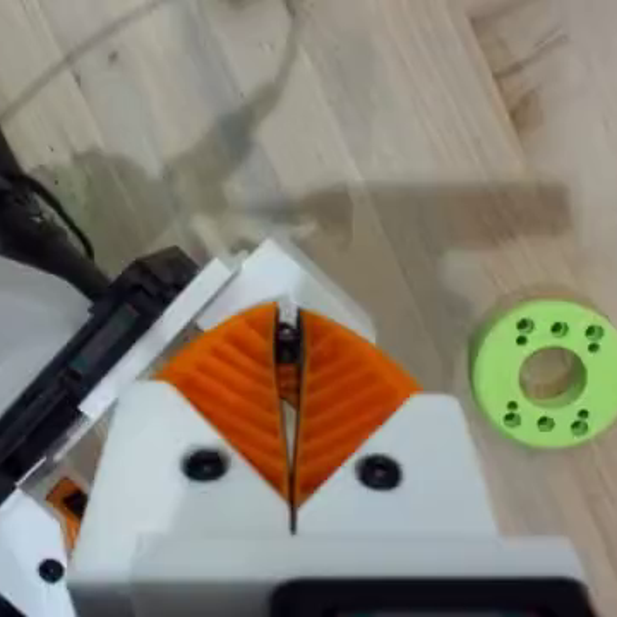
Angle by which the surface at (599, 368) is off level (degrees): 3
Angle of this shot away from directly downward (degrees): 11
